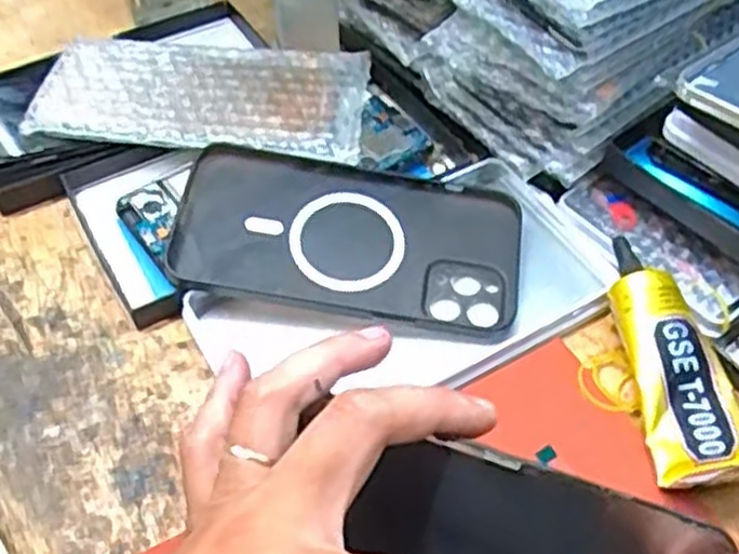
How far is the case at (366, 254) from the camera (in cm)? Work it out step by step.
Edges: (175, 215), (520, 270)
Actual size ≈ 16.5 cm
Size in the image = √((520 - 175)² + (270 - 215)²) = 349 px
Focal length ≈ 840 px
Depth = focal length × actual size / size in the image = 840 × 16.5 / 349 = 39.7 cm
